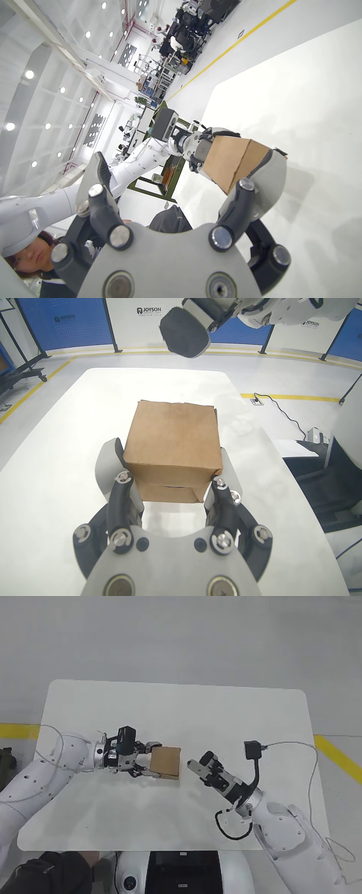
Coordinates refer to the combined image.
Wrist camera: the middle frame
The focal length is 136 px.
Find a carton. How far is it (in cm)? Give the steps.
Location: (174, 438)
Edge pixels: (124, 449), (221, 455)
Apparent size = sqrt((221 - 124)^2 + (455 - 449)^2) = 97 px
True size ≈ 7.2 cm
Depth = focal length * true size / apparent size = 136 * 7.2 / 97 = 10.1 cm
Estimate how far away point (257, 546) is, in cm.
6.3
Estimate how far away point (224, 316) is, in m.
0.14
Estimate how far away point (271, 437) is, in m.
1.17
